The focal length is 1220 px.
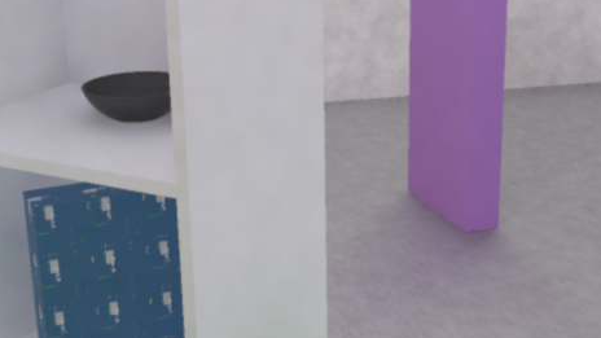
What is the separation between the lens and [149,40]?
4.712ft

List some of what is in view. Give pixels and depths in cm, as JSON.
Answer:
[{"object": "bowl", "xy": [130, 87], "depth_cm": 140.3}, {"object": "box", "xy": [104, 277], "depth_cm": 137.8}]

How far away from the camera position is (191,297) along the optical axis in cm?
116.8

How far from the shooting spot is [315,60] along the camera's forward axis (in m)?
1.311

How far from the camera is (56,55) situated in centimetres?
148.9

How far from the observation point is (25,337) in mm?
1504
